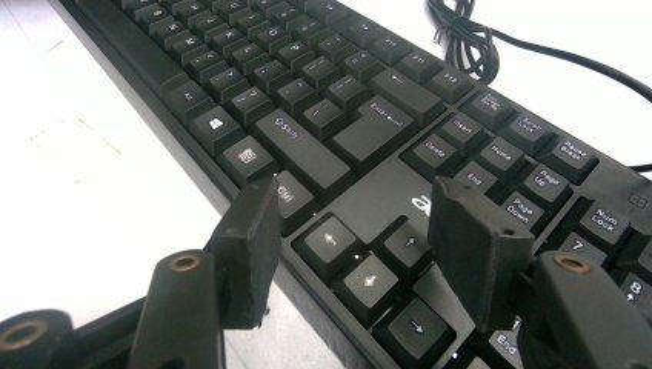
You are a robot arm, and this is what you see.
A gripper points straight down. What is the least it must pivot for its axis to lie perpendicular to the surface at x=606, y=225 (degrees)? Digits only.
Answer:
1
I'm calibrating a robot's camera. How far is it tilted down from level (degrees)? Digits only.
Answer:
56
